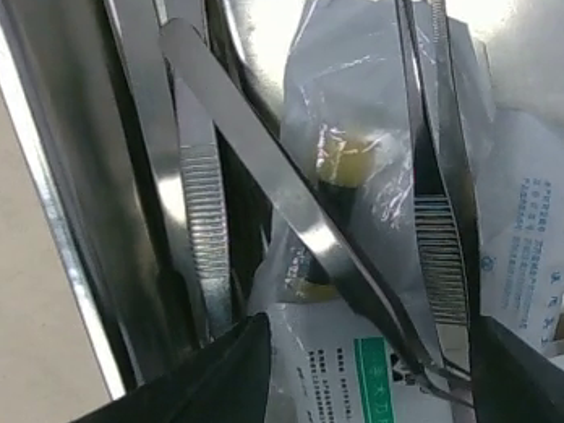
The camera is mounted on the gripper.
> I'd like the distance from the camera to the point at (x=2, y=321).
about 18.9 cm
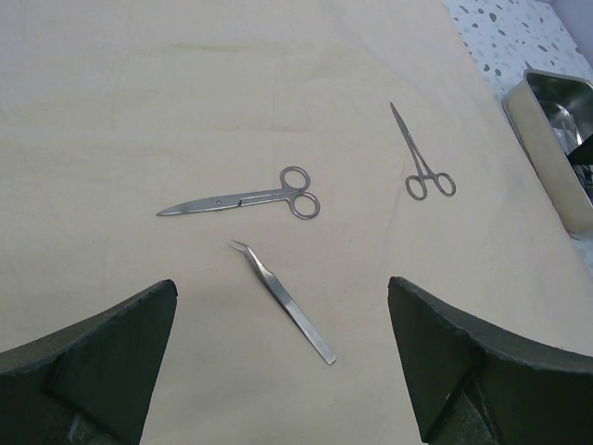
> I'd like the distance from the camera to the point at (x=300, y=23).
about 41.9 cm
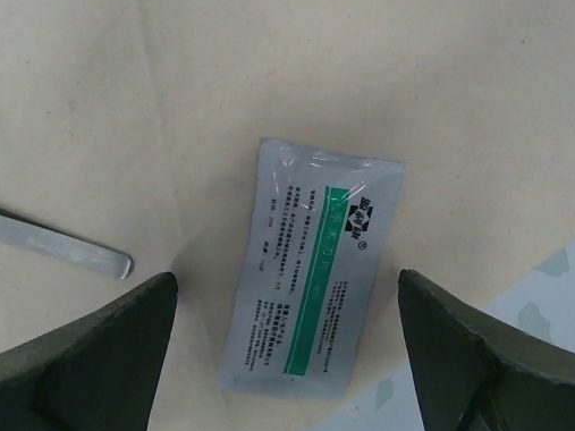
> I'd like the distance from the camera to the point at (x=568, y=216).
about 14.9 cm
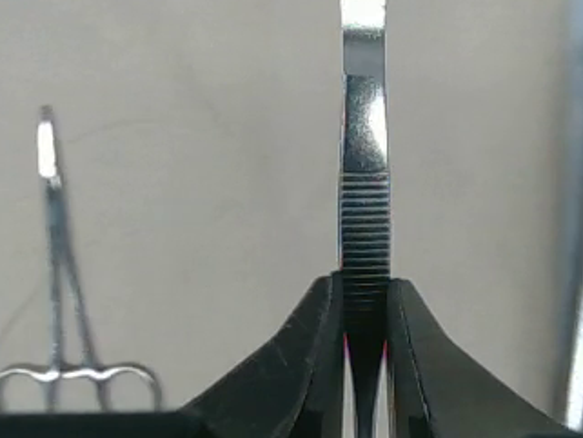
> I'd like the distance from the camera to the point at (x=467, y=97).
about 24.7 cm
